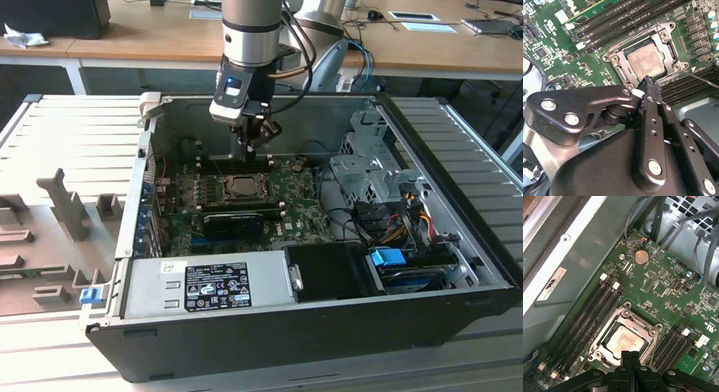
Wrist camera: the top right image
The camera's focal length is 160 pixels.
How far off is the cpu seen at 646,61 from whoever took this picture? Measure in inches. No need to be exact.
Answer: 8 in
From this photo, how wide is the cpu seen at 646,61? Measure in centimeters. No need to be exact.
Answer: 4 cm
